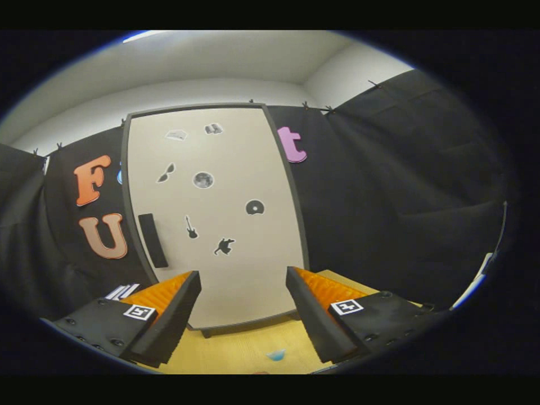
[request] What's the distance from my viewpoint to the cabinet at (214, 214), in millimetres? Answer in a sentence.
[reply] In this image, the depth of the cabinet at (214, 214) is roughly 386 millimeters.
[request] camera to the surface at (304, 160) distance pls
Answer in millimetres. Answer in a sentence.
[reply] The surface at (304, 160) has a depth from the camera of 1174 millimeters.
[request] If I'm looking through this camera, how far away is the surface at (206, 234), in millimetres? Answer in a sentence.
[reply] The camera is separated from the surface at (206, 234) by 379 millimeters.
[request] Between the surface at (375, 145) and the surface at (169, 216), which is at greater depth? Answer in a sentence.
[reply] For the surface at (375, 145) versus the surface at (169, 216), the deeper object is the surface at (375, 145).
[request] please estimate depth for the surface at (121, 269)
Answer in millimetres. Answer in a sentence.
[reply] Seen from the camera, the surface at (121, 269) lies at a depth of 622 millimeters.
[request] Camera-to-surface at (341, 246) range, in millimetres? Answer in a sentence.
[reply] Looking through the camera, the surface at (341, 246) is about 1167 millimeters away.
[request] Give me the depth of the surface at (306, 190). Answer in millimetres. Answer in a sentence.
[reply] The surface at (306, 190) appears at a camera distance of 1143 millimeters.
[request] Give an estimate of the distance between the cabinet at (214, 214) and the surface at (121, 269). Answer in millimetres. Answer in a sentence.
[reply] The distance of the cabinet at (214, 214) from the surface at (121, 269) is about 724 millimeters.
